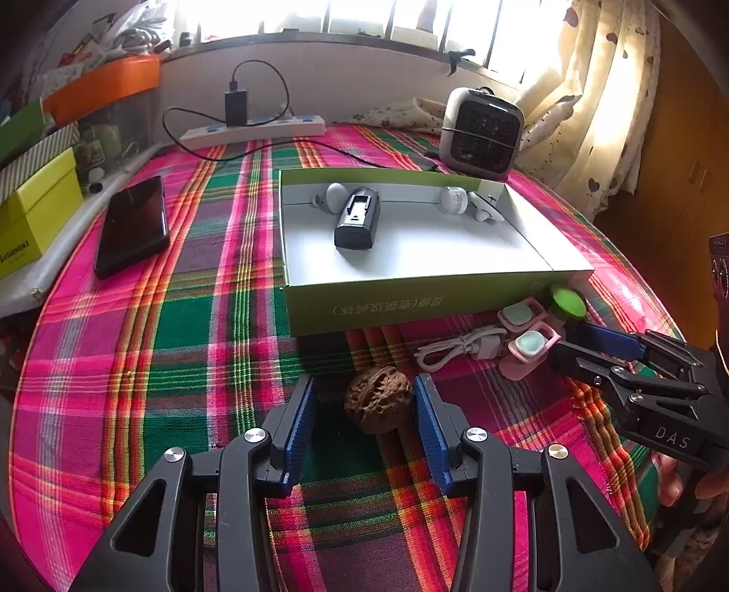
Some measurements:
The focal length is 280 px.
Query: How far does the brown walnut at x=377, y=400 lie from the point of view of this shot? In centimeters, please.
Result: I'd estimate 10.6 centimeters.
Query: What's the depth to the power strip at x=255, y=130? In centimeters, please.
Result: Depth: 36.3 centimeters.
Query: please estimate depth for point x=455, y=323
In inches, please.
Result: It's roughly 6.4 inches from the lens.
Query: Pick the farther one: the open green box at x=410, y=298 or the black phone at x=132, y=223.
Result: the black phone
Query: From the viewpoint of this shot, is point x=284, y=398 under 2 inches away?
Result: nope
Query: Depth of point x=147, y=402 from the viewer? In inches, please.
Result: 4.1 inches.
